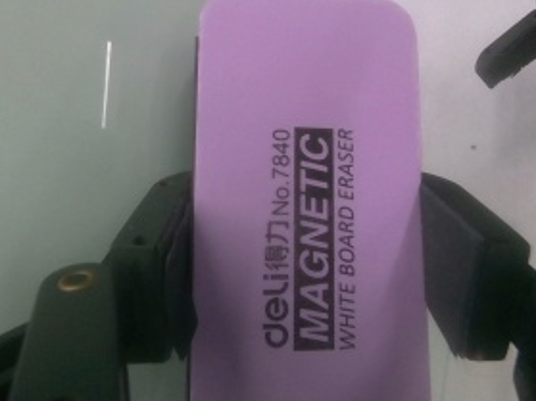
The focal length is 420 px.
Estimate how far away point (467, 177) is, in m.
0.258
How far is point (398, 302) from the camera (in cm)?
7.9
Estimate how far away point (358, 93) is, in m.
0.084
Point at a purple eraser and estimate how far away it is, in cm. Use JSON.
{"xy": [310, 338], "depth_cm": 7.6}
